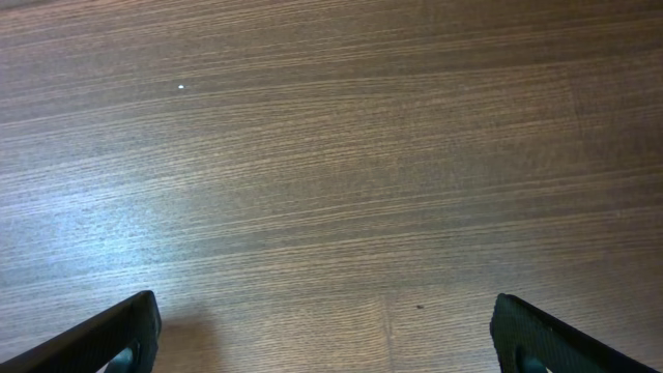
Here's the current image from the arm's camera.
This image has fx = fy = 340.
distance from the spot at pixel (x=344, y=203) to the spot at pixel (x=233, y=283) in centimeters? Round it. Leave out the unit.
10
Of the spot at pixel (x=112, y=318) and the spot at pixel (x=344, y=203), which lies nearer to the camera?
spot at pixel (x=112, y=318)
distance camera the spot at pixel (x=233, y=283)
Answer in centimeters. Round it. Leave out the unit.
26
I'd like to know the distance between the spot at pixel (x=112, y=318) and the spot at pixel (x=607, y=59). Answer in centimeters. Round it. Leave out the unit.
35
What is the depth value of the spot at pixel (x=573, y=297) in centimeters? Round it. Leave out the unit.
25
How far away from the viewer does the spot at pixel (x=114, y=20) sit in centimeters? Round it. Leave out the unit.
28
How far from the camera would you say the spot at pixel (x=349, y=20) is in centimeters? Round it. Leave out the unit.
27
